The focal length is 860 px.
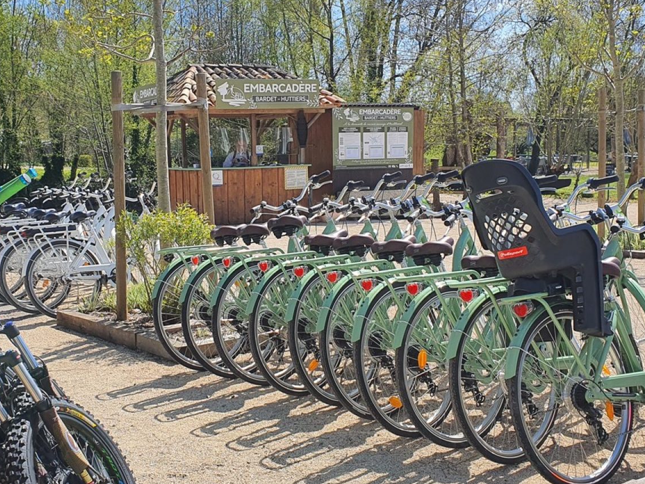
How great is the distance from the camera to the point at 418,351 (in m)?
4.12

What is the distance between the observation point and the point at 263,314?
16.7 feet

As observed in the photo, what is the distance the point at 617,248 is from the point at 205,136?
449 cm

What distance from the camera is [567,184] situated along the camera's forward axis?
5.52 meters

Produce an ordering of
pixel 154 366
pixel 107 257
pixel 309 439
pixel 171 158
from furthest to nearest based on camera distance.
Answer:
pixel 171 158 > pixel 107 257 > pixel 154 366 > pixel 309 439

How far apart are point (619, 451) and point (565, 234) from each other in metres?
0.96

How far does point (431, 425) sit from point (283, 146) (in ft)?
55.1

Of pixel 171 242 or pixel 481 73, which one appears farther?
pixel 481 73

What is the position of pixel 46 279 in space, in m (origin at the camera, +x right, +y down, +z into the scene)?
(-2.60, 0.36, 7.94)

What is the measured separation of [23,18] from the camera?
24986 millimetres

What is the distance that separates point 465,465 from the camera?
3.84m

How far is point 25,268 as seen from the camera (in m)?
7.63

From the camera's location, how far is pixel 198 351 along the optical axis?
5484mm

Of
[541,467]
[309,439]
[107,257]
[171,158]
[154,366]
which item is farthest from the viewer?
[171,158]

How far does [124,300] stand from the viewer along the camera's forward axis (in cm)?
668

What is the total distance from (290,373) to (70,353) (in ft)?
6.66

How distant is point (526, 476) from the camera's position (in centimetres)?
369

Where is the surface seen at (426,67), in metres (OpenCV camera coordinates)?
(3.01, -5.10, 25.55)

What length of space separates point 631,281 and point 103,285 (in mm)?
5054

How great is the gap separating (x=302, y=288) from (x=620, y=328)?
1.66 metres

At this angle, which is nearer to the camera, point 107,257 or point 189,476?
point 189,476

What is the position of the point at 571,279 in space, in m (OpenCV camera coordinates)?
(1.01, 0.16, 3.54)

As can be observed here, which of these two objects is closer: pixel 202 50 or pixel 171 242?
pixel 171 242
